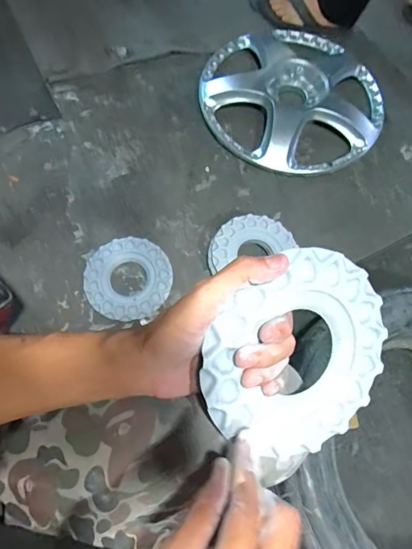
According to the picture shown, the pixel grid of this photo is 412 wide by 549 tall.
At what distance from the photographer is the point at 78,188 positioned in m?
0.908

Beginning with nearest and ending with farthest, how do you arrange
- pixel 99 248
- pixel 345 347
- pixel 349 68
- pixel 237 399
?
pixel 237 399, pixel 345 347, pixel 99 248, pixel 349 68

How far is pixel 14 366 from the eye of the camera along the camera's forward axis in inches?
12.47

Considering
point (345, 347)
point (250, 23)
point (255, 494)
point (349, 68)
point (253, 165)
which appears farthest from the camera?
point (250, 23)

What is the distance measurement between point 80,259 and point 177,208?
0.223 meters

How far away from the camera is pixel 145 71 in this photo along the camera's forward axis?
40.76 inches

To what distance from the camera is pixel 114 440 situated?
0.341 metres

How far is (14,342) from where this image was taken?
32.3 cm

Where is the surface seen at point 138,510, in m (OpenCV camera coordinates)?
(-0.058, 0.203, 0.365)

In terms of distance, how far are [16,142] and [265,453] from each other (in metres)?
0.876

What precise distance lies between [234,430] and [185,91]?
0.890 meters

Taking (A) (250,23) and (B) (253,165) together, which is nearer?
(B) (253,165)

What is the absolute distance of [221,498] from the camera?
27.5 cm

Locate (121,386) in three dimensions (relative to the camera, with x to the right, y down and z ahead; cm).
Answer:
(-6.1, 8.1, 30.5)

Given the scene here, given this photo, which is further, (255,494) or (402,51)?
(402,51)

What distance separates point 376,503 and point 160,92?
0.953m

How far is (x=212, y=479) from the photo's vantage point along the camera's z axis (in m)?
0.283

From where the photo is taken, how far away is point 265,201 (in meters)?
0.926

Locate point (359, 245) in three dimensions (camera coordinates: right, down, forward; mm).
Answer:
(322, -60, 887)

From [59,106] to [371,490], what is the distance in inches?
40.42

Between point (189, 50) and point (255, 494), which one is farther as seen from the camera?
point (189, 50)

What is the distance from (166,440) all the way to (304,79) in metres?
0.953

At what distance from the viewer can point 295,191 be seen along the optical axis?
920mm
